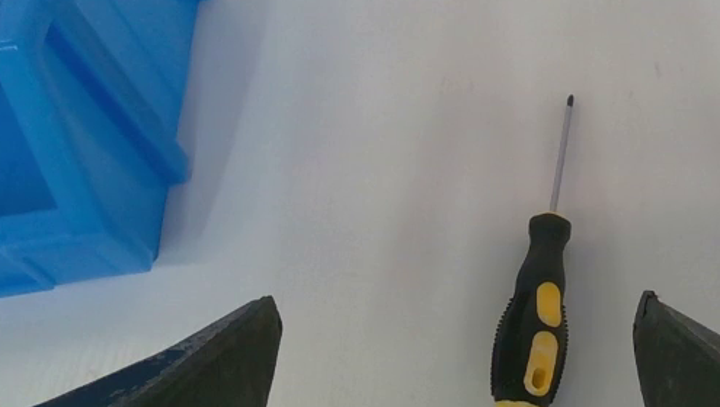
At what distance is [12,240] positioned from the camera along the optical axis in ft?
0.825

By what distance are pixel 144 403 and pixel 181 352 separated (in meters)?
0.022

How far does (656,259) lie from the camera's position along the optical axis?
0.239 meters

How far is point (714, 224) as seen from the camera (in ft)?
0.790

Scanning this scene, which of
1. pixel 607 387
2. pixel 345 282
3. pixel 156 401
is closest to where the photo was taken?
pixel 156 401

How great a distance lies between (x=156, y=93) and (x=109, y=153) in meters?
0.062

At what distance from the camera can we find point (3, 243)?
252mm

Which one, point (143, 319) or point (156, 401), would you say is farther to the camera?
point (143, 319)

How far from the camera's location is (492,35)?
0.331 meters

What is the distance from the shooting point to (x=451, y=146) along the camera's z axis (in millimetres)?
296

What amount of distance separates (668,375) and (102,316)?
245 millimetres

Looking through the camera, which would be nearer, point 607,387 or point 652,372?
point 652,372

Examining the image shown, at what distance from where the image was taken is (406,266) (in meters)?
0.266

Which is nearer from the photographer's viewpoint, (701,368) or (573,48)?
(701,368)

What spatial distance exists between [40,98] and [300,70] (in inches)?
5.83

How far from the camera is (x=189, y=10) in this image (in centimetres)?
38.5

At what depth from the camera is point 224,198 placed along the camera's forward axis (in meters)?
0.311

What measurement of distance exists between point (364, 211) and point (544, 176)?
0.083m

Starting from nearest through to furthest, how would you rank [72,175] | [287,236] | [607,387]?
[607,387] < [72,175] < [287,236]

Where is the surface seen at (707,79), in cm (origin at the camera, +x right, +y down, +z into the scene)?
(16.7, -6.1, 28.3)

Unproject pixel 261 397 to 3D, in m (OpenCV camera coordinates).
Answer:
(-0.021, 0.042, 0.138)

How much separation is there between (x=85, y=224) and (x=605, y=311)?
0.197 meters

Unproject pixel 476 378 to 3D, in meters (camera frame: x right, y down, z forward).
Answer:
(0.044, 0.067, 0.231)
